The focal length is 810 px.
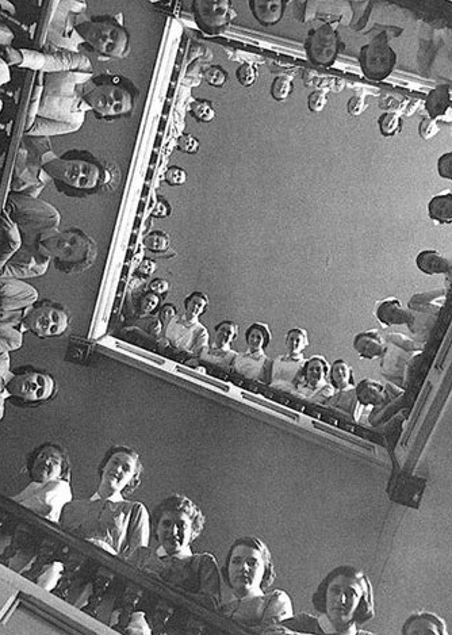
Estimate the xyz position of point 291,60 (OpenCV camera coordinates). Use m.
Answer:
(0.81, -3.16, 9.81)

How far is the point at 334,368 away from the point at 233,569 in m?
4.78

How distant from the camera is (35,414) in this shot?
10.1 metres

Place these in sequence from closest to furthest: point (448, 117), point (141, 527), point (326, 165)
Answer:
point (141, 527), point (448, 117), point (326, 165)

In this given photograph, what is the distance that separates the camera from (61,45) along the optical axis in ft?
20.9

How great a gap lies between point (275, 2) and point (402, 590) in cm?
546

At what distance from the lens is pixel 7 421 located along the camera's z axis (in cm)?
1012

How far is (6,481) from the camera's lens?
9.90m

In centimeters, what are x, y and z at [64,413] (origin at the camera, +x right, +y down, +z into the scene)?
(-199, 118, 1006)

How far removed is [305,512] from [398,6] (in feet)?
16.9

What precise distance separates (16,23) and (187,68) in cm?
491

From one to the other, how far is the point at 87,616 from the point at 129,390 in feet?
18.2

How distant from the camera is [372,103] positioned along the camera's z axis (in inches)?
487

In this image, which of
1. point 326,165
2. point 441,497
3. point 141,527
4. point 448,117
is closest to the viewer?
point 141,527

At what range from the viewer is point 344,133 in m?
13.6

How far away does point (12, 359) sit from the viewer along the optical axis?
1039 centimetres

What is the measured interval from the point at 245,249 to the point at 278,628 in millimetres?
10413

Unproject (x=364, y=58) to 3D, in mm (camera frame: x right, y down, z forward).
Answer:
(1095, -2040, 6287)

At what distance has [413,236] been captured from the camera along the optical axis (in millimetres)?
13874

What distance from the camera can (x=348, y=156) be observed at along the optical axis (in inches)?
543

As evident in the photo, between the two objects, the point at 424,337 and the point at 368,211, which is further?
the point at 368,211

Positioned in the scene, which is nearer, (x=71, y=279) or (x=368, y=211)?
(x=71, y=279)

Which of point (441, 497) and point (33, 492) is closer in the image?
point (33, 492)
